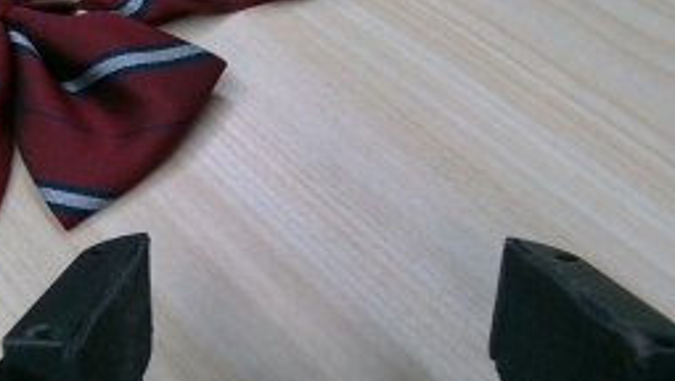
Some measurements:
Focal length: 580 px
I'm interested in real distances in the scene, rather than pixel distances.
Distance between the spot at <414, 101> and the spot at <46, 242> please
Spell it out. ten centimetres
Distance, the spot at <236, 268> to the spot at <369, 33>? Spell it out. eight centimetres
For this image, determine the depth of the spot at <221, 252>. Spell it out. fourteen centimetres
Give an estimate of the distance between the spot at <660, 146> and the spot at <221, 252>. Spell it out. twelve centimetres
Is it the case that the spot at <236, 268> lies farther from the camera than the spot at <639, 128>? no
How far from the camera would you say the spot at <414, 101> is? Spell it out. sixteen centimetres
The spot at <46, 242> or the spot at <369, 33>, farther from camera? the spot at <369, 33>
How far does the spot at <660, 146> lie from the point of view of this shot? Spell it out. sixteen centimetres
